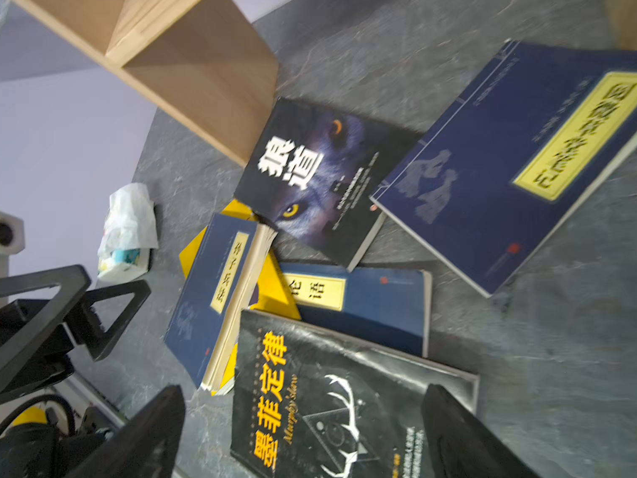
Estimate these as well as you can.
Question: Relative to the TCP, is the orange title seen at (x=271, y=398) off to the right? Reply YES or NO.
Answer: NO

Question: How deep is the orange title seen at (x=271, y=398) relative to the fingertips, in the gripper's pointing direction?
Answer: Approx. 11.8 cm.

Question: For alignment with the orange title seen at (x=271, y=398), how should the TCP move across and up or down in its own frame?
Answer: 2.8 cm to the left, then 16.4 cm down.

